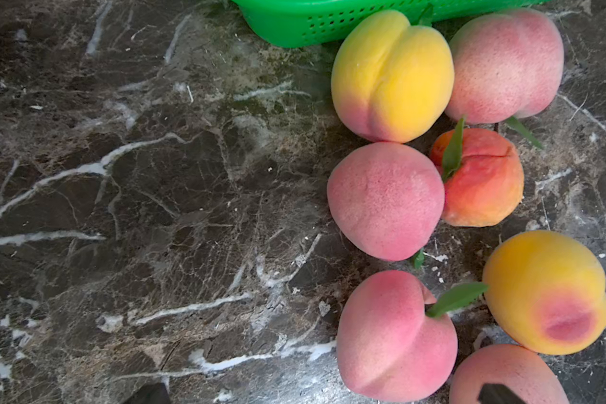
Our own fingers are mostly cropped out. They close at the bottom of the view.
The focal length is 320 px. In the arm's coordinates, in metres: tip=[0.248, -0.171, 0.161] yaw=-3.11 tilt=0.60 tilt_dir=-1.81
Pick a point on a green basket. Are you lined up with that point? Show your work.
Green basket: pixel (299, 10)
Spot straight below the gripper: (287, 310)
Offset right in the image ≈ -0.002 m
Offset up in the image ≈ 0.157 m
Image right, in the arm's axes = (cos(yaw), sin(yaw)) = (cos(-3.11), sin(-3.11)) = (-1.000, -0.032)
Image up, in the arm's axes = (-sin(yaw), cos(yaw)) = (0.032, -1.000)
Move = offset right · image right + offset up · image up = -0.002 · (-1.000, -0.032) + 0.157 · (0.032, -1.000) = (0.007, -0.157) m
New position = tip + move = (0.248, -0.171) + (0.007, -0.157) = (0.255, -0.328) m
Length of the move = √(0.007² + (-0.157)²) = 0.157 m
Lined up (within 0.02 m)? 0.157 ≥ 0.02, so no
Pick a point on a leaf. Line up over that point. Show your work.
Leaf: pixel (458, 300)
Spot straight below the gripper: (287, 310)
Offset right in the image ≈ 0.099 m
Offset up in the image ≈ 0.013 m
Image right, in the arm's axes = (cos(yaw), sin(yaw)) = (cos(-3.11), sin(-3.11)) = (-1.000, -0.032)
Image up, in the arm's axes = (-sin(yaw), cos(yaw)) = (0.032, -1.000)
Move = offset right · image right + offset up · image up = 0.099 · (-1.000, -0.032) + 0.013 · (0.032, -1.000) = (-0.099, -0.016) m
New position = tip + move = (0.248, -0.171) + (-0.099, -0.016) = (0.149, -0.187) m
Length of the move = √((-0.099)² + (-0.016)²) = 0.100 m
Already lined up (within 0.02 m)? 0.100 ≥ 0.02, so no
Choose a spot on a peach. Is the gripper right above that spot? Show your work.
Peach: pixel (548, 302)
Spot straight below the gripper: (287, 310)
Offset right in the image ≈ 0.162 m
Offset up in the image ≈ 0.010 m
Image right, in the arm's axes = (cos(yaw), sin(yaw)) = (cos(-3.11), sin(-3.11)) = (-1.000, -0.032)
Image up, in the arm's axes = (-sin(yaw), cos(yaw)) = (0.032, -1.000)
Move = offset right · image right + offset up · image up = 0.162 · (-1.000, -0.032) + 0.010 · (0.032, -1.000) = (-0.162, -0.015) m
New position = tip + move = (0.248, -0.171) + (-0.162, -0.015) = (0.086, -0.186) m
Length of the move = √((-0.162)² + (-0.015)²) = 0.163 m
Lined up (within 0.02 m)? 0.163 ≥ 0.02, so no
